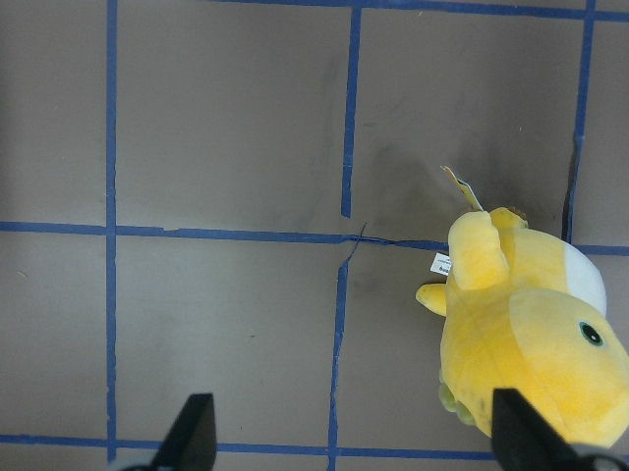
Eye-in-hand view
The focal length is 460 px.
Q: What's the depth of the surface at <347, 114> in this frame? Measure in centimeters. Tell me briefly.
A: Around 46.1 cm.
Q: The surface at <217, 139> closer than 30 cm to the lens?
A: No.
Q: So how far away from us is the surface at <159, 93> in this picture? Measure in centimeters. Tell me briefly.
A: 45.7 cm from the camera.
